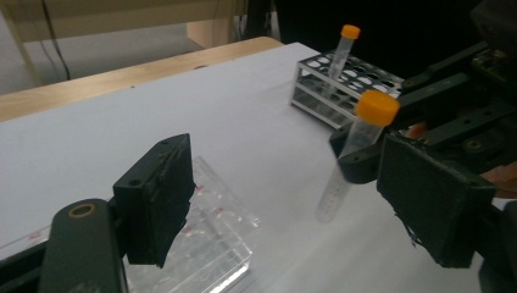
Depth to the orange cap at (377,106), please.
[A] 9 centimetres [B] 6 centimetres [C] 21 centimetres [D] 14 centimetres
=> [D]
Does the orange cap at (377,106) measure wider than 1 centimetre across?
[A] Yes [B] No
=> [A]
